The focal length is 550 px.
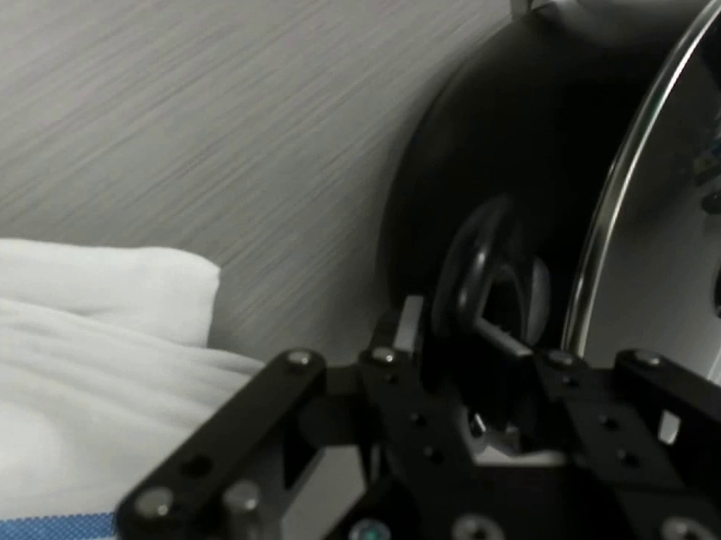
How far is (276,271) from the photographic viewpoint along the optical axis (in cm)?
24.0

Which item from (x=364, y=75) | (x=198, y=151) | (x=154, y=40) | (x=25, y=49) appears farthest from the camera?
(x=364, y=75)

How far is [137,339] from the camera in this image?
184 millimetres

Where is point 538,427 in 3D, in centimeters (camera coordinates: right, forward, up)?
(3.9, 12.3, -3.5)

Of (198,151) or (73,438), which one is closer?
(73,438)

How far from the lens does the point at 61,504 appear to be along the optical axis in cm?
16.9

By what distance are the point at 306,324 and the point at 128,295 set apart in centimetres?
9.4

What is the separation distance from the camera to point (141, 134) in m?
0.19

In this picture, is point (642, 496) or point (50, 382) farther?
point (50, 382)

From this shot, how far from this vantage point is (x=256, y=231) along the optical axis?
9.00 inches

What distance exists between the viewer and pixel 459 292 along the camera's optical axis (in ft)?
0.49

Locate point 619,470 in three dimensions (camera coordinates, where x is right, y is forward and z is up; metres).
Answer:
(0.039, 0.086, -0.031)

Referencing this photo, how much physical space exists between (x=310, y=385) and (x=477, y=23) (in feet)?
0.75

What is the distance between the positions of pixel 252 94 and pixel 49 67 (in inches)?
2.84

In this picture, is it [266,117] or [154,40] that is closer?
[154,40]

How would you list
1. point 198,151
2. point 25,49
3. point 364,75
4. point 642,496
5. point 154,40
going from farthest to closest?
point 364,75, point 198,151, point 154,40, point 25,49, point 642,496

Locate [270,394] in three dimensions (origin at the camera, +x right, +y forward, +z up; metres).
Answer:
(-0.019, 0.113, -0.026)

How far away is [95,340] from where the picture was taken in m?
0.18

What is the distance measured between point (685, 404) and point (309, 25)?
18.5 cm

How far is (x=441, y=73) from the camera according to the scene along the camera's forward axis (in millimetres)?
273

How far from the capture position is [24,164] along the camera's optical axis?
0.551 ft

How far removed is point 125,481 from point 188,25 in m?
0.16

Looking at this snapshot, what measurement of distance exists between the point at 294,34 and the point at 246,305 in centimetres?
11.3
